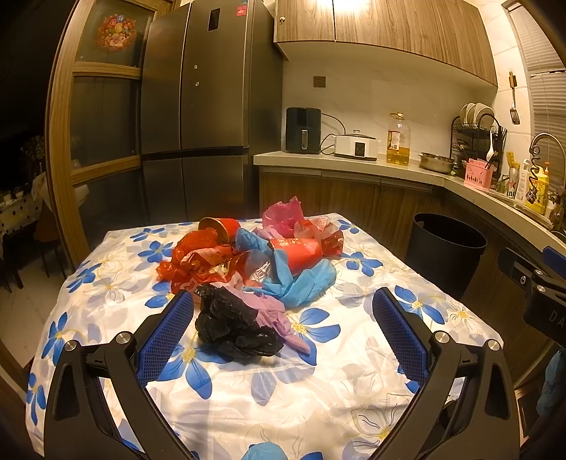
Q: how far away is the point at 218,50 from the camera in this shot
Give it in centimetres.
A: 73.7
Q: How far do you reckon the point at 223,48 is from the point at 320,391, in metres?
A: 1.205
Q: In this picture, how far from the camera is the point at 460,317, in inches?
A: 10.5
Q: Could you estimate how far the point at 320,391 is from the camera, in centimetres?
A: 18.5
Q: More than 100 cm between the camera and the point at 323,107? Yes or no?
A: Yes
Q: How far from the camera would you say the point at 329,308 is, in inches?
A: 12.2
